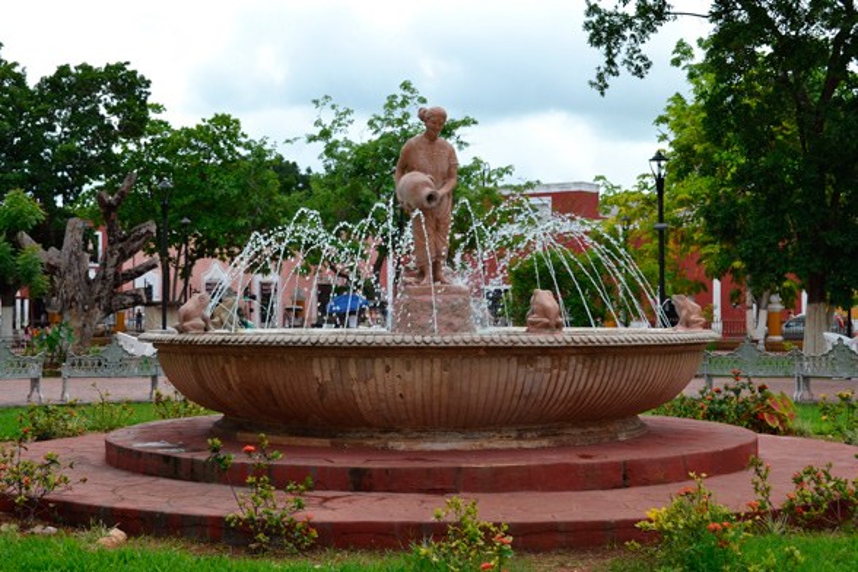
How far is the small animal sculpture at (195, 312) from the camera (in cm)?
877.3
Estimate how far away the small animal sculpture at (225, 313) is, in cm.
1094.1
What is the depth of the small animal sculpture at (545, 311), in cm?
792.2
